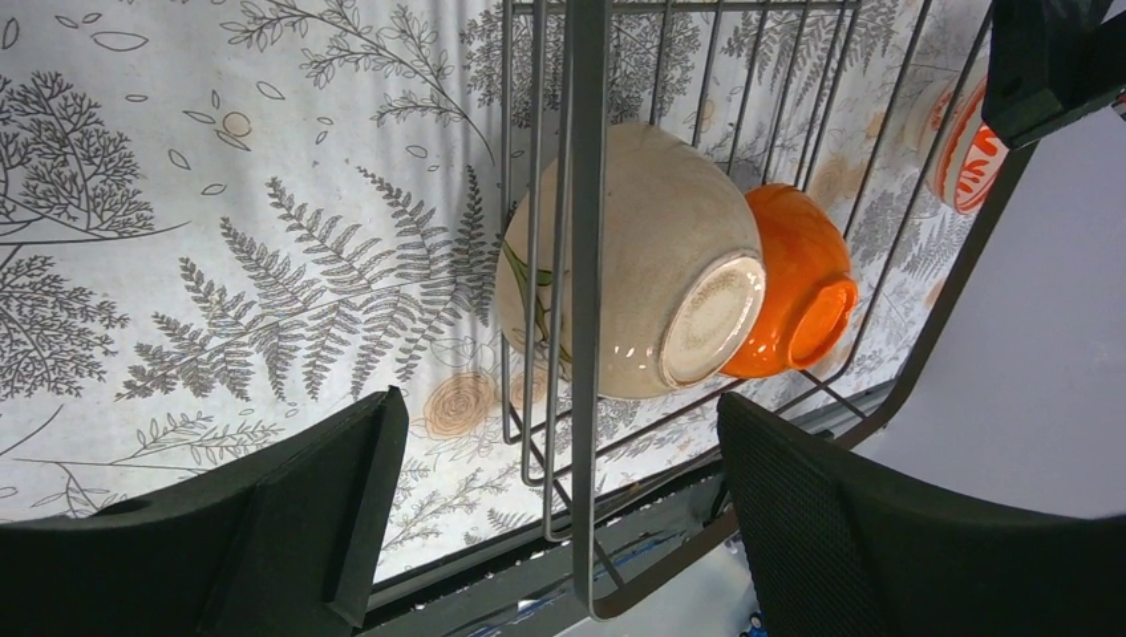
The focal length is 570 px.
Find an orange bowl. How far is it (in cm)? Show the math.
Location: (810, 288)
Opposite edges: (785, 369), (808, 198)
Size in pixels = √((808 - 785)² + (369 - 198)²) = 173 px
Actual size ≈ 9.1 cm
Depth = focal length · actual size / size in pixels = 570 · 9.1 / 173 = 30.0 cm
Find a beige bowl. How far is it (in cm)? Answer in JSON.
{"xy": [681, 251], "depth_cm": 19.2}
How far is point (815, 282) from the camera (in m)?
0.280
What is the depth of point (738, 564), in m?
0.680
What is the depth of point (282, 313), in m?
0.208
